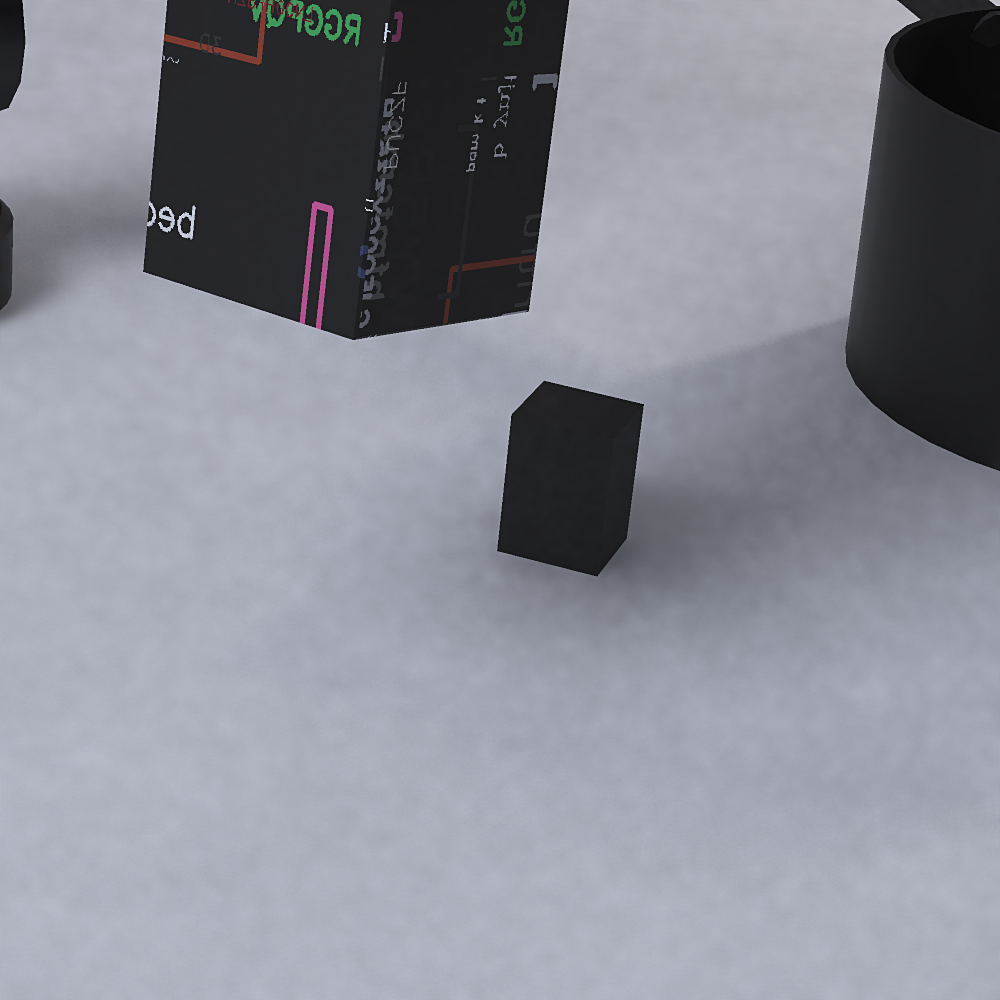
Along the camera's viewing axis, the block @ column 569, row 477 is 854 millimetres out.
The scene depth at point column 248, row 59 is 667 millimetres.
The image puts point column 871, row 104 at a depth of 1320 millimetres.
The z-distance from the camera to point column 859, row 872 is 729 millimetres.
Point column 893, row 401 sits 990 millimetres from the camera.
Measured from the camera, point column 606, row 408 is 863 millimetres away.
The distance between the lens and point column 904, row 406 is 985 millimetres.
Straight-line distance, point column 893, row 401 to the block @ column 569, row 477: 182 millimetres.
